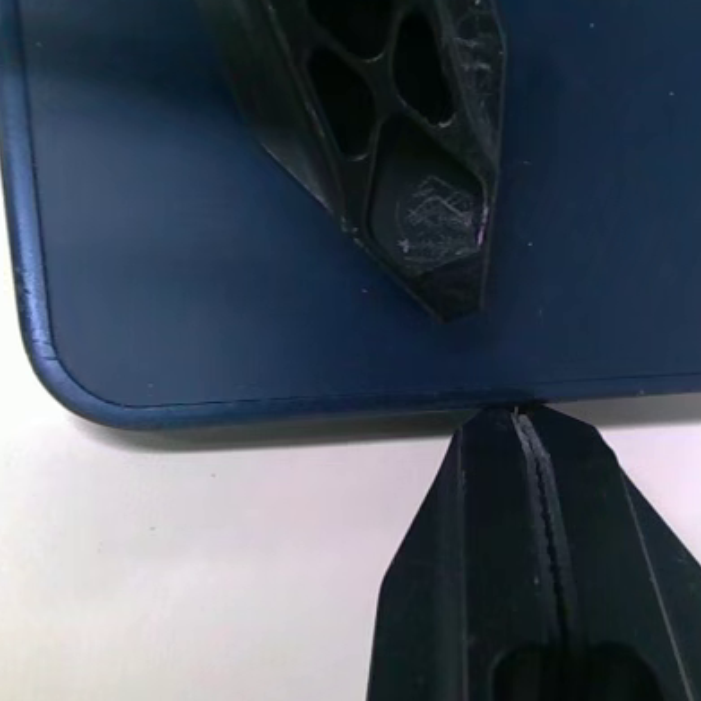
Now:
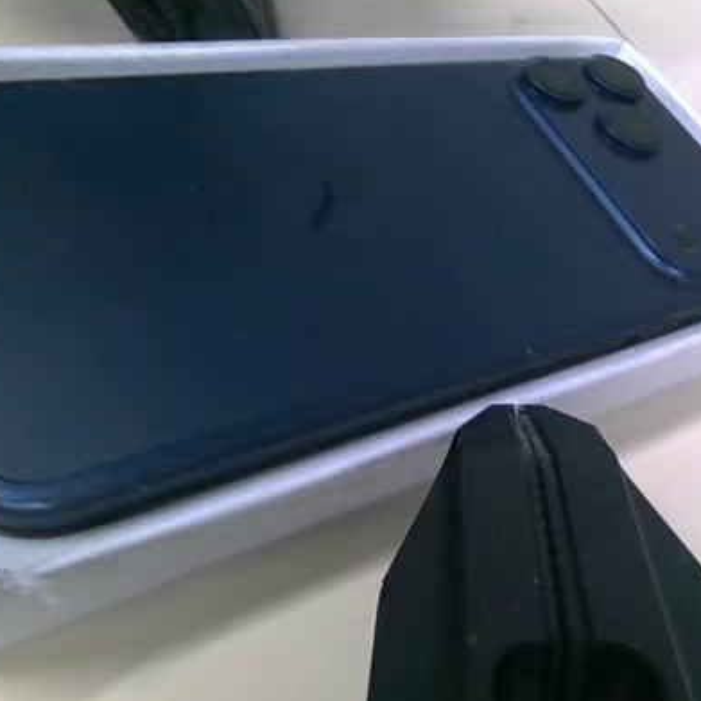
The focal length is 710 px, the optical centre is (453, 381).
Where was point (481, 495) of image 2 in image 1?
on the gripper
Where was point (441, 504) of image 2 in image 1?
on the gripper
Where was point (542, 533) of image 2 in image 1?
on the gripper
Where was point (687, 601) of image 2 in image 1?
on the gripper
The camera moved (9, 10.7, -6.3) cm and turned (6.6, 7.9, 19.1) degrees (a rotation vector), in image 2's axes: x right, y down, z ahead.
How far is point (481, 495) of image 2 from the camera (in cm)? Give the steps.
Same point in image 1: it moves with the camera, so can't triangulate
Depth ≈ 7.1 cm
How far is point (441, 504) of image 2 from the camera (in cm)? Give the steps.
Same point in image 1: it moves with the camera, so can't triangulate
Depth ≈ 7.3 cm
